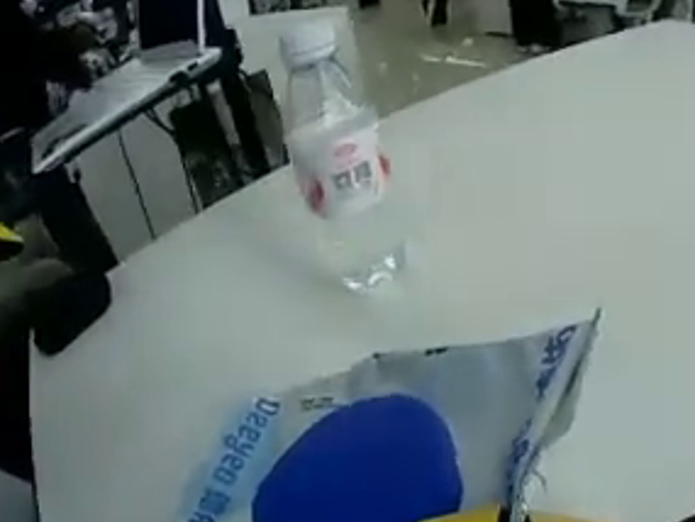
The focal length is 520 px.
Assess if the spot at pixel (367, 471) is at a larger distance from the camera than the spot at pixel (164, 269). Yes or no?
Answer: No
Assess if the spot at pixel (330, 225) is at a larger distance from the camera than the spot at pixel (681, 150). Yes or no?
Answer: No
Assess if the spot at pixel (498, 193) is at a larger distance from the camera than the spot at pixel (235, 120). Yes or no?
Answer: No
How far away from the viewer does the spot at pixel (452, 384) sit?
Answer: 24.8 cm
Measure the spot at pixel (164, 269) to the spot at pixel (235, 120), straight line.
Answer: 41.7 cm
